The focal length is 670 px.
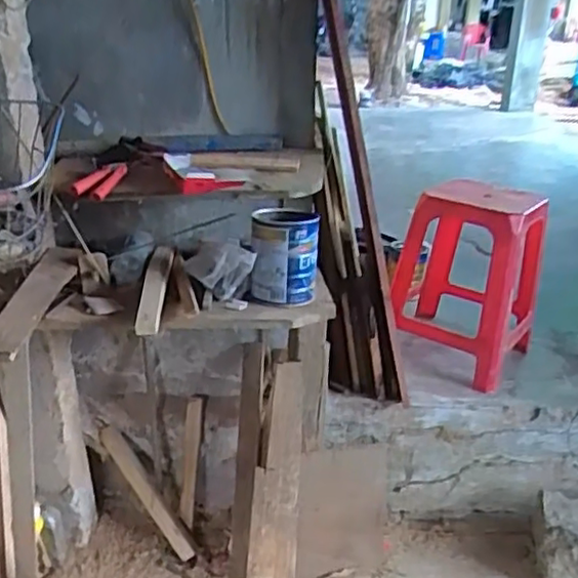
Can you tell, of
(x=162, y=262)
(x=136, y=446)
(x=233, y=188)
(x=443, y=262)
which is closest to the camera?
(x=233, y=188)

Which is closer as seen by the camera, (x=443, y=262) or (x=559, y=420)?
(x=559, y=420)

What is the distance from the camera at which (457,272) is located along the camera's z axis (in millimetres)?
2667

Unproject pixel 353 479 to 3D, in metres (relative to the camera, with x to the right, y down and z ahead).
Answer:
(0.149, 0.444, 1.537)

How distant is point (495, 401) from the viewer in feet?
5.47

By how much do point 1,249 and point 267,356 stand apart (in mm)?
734

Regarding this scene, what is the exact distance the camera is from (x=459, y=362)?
5.803ft

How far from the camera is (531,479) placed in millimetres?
1727

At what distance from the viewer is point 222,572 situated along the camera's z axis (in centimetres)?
156.7

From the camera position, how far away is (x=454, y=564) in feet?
5.38

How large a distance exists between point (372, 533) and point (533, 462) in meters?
0.47

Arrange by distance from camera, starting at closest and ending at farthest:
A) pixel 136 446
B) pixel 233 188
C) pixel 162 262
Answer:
pixel 233 188, pixel 162 262, pixel 136 446

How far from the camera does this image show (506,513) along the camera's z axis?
5.794 ft

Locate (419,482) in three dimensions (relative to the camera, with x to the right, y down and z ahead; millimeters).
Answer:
(342, 506, 1732)

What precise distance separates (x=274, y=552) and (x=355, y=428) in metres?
0.37

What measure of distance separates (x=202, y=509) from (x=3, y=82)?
1.14 meters

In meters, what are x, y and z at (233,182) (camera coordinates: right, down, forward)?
(-0.102, -0.191, 1.226)

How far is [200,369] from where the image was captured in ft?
5.48

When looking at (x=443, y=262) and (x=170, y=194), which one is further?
(x=443, y=262)

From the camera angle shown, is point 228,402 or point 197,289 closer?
point 197,289

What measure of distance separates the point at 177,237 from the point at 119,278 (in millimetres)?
155

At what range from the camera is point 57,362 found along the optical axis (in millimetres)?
1383

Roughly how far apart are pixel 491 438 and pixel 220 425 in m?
0.68
